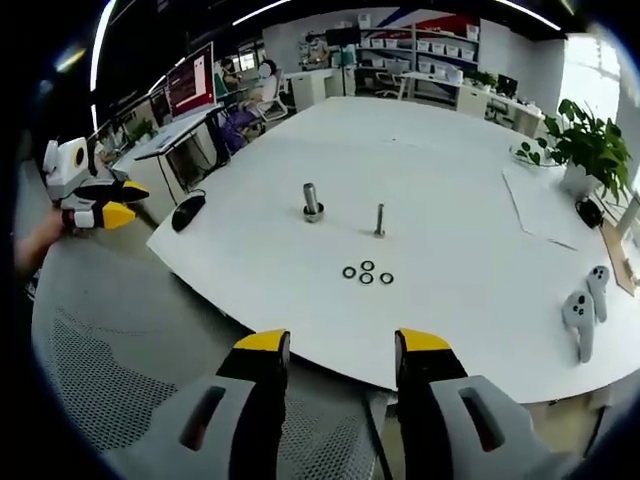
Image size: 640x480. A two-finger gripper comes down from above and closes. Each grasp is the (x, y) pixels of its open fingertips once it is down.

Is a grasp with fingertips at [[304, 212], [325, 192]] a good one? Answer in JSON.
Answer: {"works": true}

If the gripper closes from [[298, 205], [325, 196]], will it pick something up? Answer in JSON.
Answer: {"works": true}

